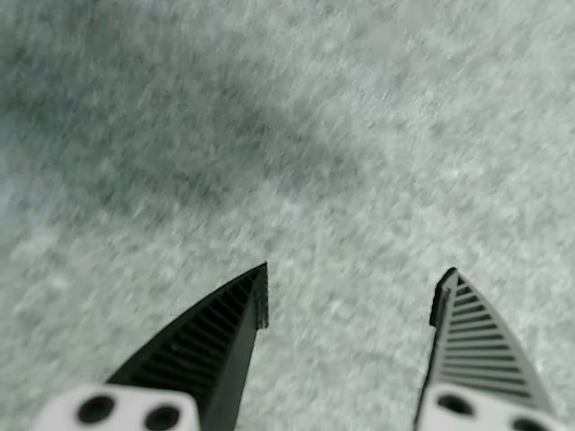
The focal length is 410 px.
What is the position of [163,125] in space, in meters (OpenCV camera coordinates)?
(-0.040, -0.030, 0.140)

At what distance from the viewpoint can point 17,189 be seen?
0.428ft

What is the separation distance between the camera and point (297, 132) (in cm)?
15.0

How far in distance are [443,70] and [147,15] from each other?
0.11m

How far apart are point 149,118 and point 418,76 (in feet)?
0.34

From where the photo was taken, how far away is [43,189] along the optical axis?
132 mm

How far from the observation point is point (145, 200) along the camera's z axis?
13.9cm

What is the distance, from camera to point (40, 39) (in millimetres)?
131

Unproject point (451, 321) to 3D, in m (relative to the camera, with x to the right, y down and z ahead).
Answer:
(0.041, 0.026, 0.098)

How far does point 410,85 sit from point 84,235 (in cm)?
13.1

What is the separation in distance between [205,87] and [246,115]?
17 millimetres

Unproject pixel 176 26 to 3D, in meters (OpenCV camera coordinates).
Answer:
(-0.035, -0.063, 0.139)

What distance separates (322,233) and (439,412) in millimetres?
87

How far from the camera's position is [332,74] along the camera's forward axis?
0.500 feet

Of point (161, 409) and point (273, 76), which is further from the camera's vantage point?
point (273, 76)

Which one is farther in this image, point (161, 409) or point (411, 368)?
point (411, 368)

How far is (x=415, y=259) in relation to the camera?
159 mm

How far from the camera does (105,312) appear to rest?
0.14 meters

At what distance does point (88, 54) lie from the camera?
0.13 metres

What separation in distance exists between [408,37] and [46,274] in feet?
0.51

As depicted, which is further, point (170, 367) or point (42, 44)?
point (42, 44)
